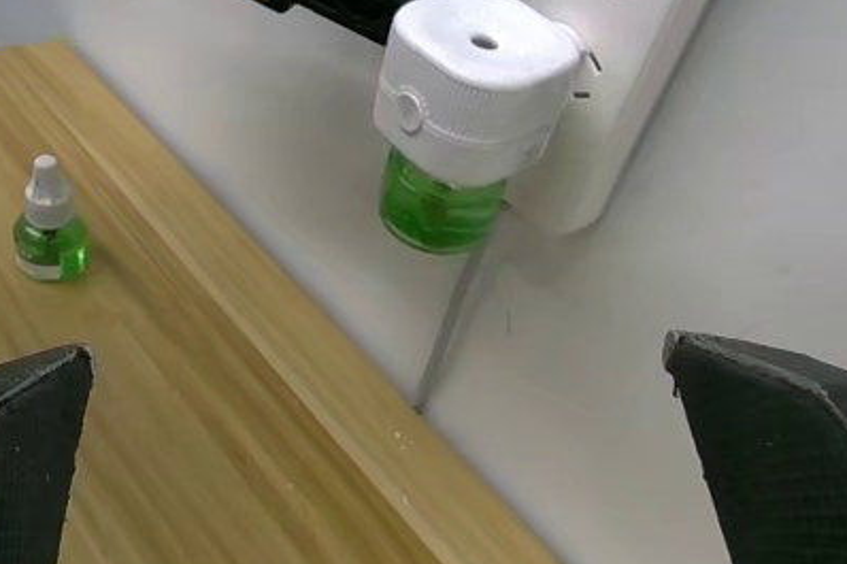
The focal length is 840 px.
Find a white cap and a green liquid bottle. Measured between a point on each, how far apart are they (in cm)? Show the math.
White cap: at (475, 79), depth ≈ 25.3 cm
Green liquid bottle: at (50, 233), depth ≈ 48.8 cm
Difference in the image plane ≈ 20.7 cm
Depth difference = 48.8 - 25.3 = 23.5 cm
Straight-line distance = √(difference in the image plane² + depth difference²) = √(20.7² + 23.5²) = 31.3 cm
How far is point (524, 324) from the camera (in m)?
0.419
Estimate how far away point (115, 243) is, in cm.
52.8
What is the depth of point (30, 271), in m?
0.492
